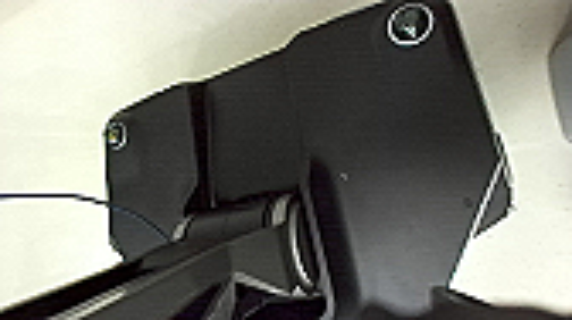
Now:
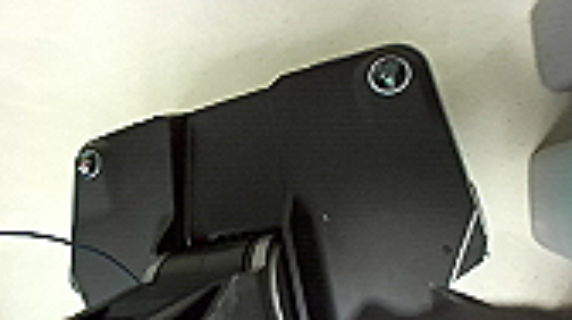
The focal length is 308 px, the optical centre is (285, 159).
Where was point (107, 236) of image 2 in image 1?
[138, 200]
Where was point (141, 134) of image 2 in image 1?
[161, 103]
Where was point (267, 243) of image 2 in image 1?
[287, 201]
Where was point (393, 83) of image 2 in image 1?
[414, 32]
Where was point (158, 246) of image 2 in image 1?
[185, 208]
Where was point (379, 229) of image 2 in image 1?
[399, 185]
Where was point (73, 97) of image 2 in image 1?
[96, 71]
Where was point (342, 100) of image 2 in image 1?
[359, 55]
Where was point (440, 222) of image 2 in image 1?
[463, 176]
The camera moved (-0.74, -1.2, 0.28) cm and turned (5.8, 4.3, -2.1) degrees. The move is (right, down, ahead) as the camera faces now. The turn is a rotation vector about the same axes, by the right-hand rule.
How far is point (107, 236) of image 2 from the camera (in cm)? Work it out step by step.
Same point in image 1: (138, 200)
Lens distortion: small
With the camera's turn undone = (138, 200) rotated by (-5.8, -4.3, 2.1) degrees = (103, 228)
Disparity in y = 228 - 236 = -8 px, too small to triangulate
Depth by eye ≈ 52.8 cm
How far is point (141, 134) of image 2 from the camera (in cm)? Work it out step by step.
Same point in image 1: (161, 103)
Lens distortion: small
With the camera's turn undone = (161, 103) rotated by (-5.8, -4.3, 2.1) degrees = (137, 128)
Disparity in y = 128 - 134 = -6 px, too small to triangulate
Depth by eye ≈ 54.8 cm
